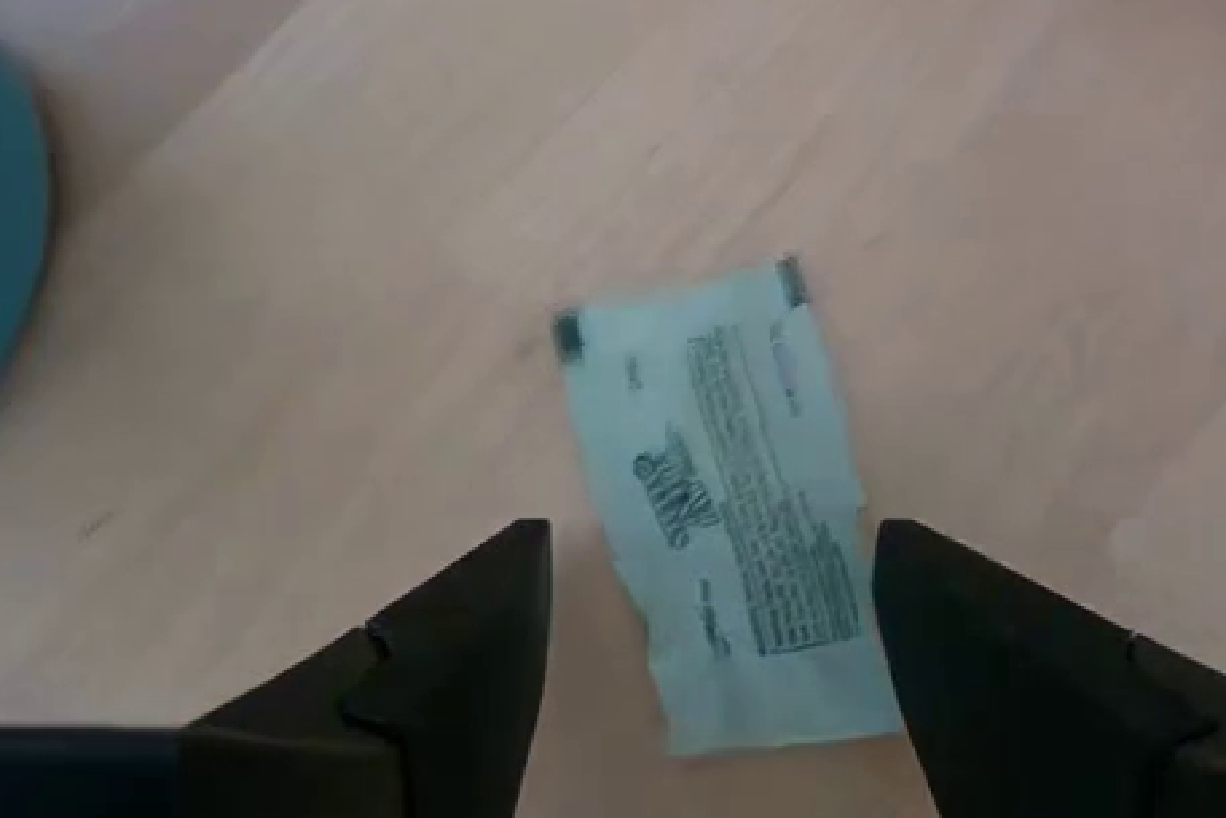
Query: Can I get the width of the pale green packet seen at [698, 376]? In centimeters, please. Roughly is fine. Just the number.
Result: 3
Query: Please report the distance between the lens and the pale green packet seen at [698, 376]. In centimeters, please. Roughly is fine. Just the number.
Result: 13
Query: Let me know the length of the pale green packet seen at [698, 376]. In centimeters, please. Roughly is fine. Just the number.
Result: 6
